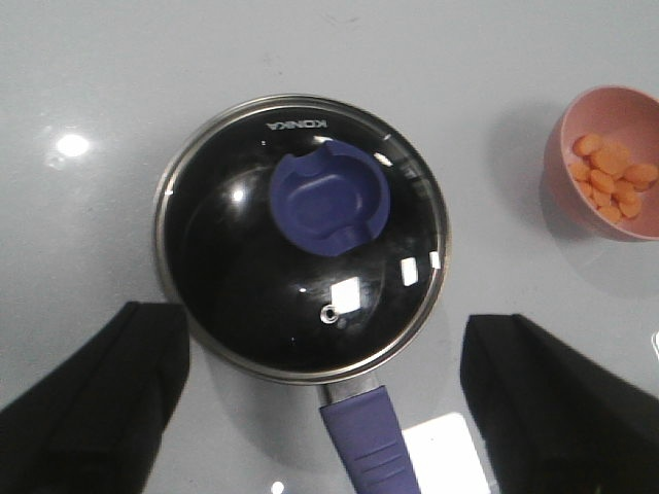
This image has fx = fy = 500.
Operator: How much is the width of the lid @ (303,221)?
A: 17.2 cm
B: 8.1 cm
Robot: A
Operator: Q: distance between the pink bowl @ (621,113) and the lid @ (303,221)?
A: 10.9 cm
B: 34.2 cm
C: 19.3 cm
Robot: B
